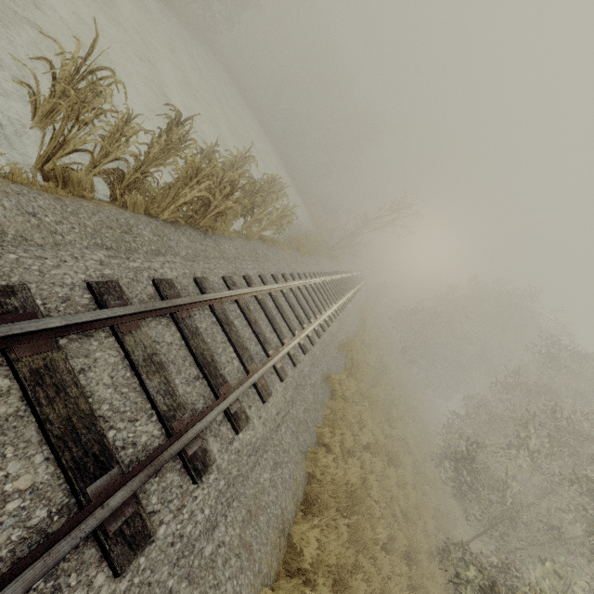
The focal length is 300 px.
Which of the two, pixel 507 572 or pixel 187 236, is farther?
pixel 507 572

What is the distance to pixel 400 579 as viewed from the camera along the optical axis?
7191 millimetres

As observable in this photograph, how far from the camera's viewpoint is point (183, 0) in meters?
31.9

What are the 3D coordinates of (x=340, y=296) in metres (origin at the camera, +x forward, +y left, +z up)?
(18.39, -2.67, 0.03)

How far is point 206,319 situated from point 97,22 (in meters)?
12.3

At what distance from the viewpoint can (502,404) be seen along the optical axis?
799 inches

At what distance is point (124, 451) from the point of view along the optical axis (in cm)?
274

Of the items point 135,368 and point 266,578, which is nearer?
point 135,368

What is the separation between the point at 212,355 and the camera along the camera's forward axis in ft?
14.7

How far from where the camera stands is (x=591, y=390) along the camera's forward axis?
53.0 ft

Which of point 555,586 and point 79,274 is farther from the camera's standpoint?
point 555,586

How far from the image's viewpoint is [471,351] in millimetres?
32875

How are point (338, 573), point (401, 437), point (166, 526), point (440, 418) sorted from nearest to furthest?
1. point (166, 526)
2. point (338, 573)
3. point (401, 437)
4. point (440, 418)

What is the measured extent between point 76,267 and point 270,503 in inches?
156

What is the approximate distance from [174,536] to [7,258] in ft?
9.92

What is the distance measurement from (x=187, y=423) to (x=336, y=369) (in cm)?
744

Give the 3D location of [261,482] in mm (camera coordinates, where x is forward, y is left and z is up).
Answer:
(4281, 515, -2669)

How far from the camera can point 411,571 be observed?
25.8 feet

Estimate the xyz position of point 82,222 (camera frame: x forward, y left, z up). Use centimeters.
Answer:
(392, 284, 99)

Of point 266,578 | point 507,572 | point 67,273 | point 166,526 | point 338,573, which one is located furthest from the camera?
point 507,572

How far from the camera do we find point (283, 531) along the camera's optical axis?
4.34 metres

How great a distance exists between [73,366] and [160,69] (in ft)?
52.7
